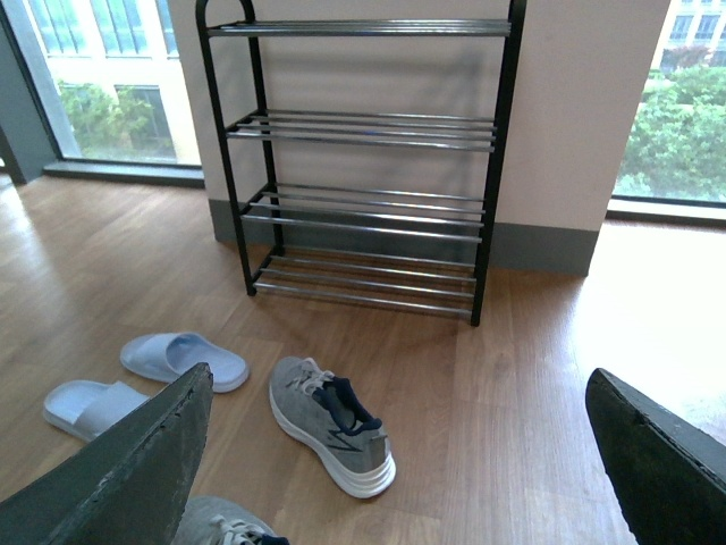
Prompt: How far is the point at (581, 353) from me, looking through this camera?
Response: ~85.1 centimetres

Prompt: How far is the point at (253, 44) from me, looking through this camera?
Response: ~84.4 centimetres

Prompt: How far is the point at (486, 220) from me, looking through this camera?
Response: ~81.0 centimetres

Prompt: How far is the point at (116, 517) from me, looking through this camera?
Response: ~6.7 centimetres

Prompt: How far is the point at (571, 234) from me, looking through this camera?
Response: ~101.4 centimetres

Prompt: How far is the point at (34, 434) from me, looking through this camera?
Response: ~72.5 centimetres

